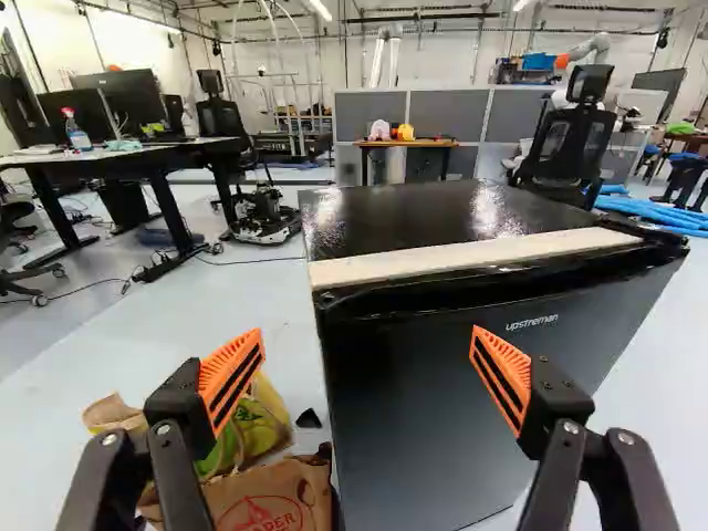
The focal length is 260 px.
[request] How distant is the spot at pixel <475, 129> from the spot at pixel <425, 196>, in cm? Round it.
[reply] The distance of the spot at pixel <425, 196> from the spot at pixel <475, 129> is about 294 cm.
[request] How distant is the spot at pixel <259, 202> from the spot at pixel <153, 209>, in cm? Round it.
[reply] The distance of the spot at pixel <153, 209> from the spot at pixel <259, 202> is about 173 cm.
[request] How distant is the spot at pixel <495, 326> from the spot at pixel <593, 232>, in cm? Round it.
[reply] The distance of the spot at pixel <593, 232> from the spot at pixel <495, 326> is about 21 cm.
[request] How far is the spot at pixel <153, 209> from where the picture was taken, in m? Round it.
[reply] The spot at pixel <153, 209> is at a depth of 2.95 m.
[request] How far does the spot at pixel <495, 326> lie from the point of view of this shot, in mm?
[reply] The spot at pixel <495, 326> has a depth from the camera of 272 mm.
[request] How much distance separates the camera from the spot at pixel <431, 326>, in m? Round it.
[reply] The depth of the spot at pixel <431, 326> is 0.25 m.
